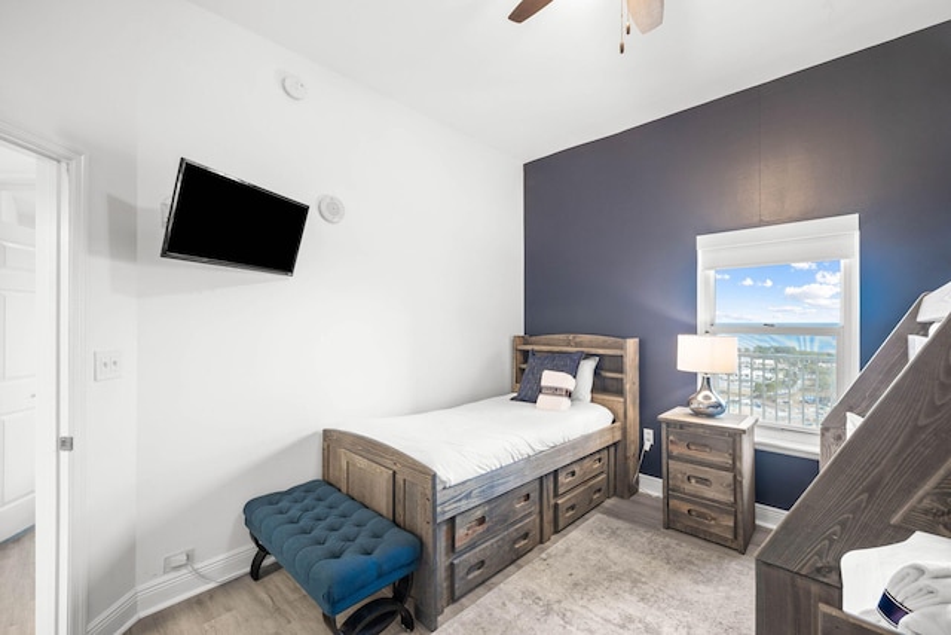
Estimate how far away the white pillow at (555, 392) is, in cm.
309.0
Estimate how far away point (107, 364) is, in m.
1.797
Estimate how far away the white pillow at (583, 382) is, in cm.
330.5
